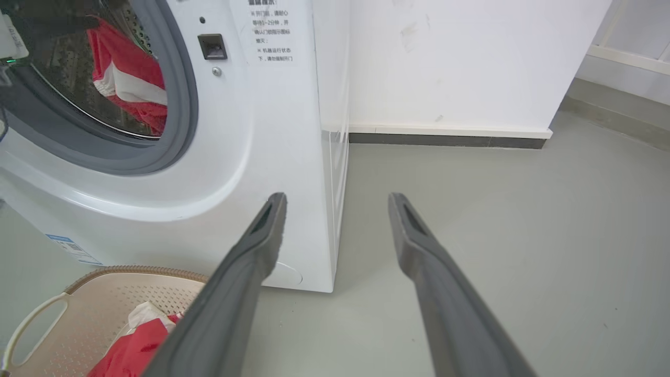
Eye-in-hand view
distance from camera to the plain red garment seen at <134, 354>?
About 374 mm

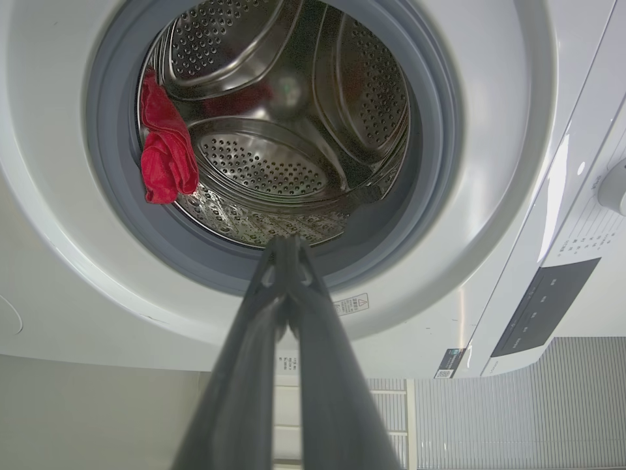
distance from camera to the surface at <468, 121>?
About 284 mm

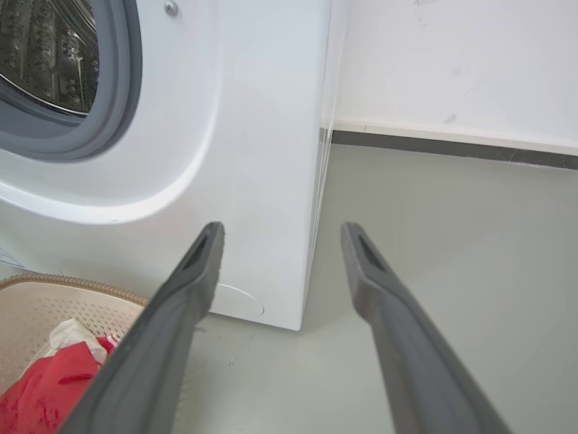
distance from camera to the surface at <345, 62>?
About 729 mm

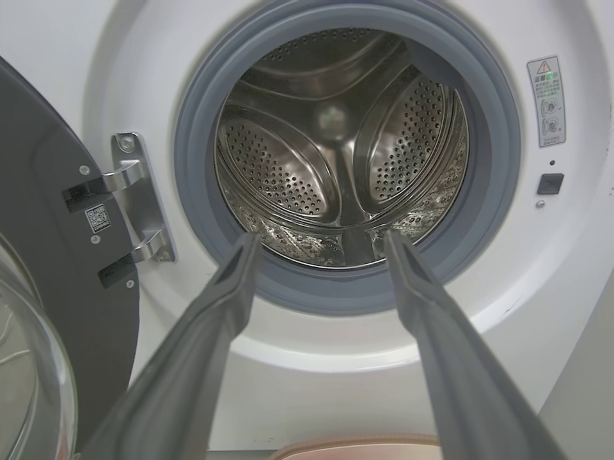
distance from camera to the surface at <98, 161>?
About 304 mm

